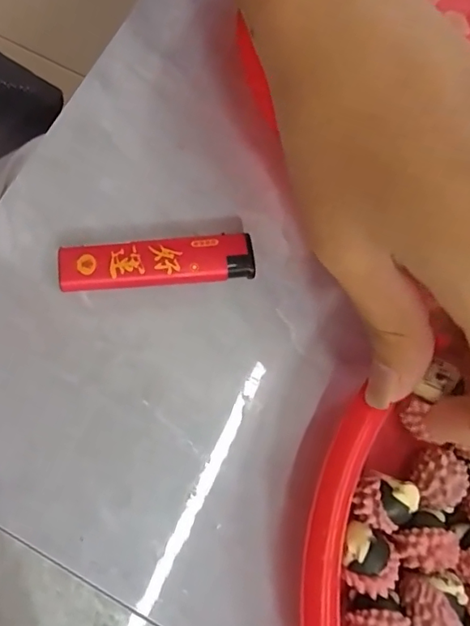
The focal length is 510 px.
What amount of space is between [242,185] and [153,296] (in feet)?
0.210

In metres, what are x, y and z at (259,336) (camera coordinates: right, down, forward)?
(0.008, 0.008, 0.213)

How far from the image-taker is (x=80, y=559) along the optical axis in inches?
7.28

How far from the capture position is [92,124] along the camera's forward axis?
21.8cm

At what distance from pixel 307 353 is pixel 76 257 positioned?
100 millimetres

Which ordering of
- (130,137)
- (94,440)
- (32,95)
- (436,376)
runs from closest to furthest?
(436,376) < (94,440) < (130,137) < (32,95)

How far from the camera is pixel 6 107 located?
1.176 feet

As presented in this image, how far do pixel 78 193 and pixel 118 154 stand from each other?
26mm

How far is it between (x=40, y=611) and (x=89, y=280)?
0.117 meters

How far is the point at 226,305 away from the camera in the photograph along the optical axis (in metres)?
0.212

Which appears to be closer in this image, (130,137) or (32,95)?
(130,137)

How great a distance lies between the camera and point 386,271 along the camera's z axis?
14.8cm

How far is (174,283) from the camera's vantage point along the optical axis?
0.206 meters

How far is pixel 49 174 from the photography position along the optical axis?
210 mm

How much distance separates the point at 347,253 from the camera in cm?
14.7

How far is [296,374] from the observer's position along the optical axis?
212 mm

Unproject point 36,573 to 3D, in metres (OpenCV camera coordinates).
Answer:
(-0.071, 0.090, 0.181)

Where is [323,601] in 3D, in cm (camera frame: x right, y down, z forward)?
(2.4, 8.5, 17.0)

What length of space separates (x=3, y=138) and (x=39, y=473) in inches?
10.68

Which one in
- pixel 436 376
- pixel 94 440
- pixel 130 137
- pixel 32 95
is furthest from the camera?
pixel 32 95

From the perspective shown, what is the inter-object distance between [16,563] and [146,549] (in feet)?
0.150

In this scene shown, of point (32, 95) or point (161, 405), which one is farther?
point (32, 95)
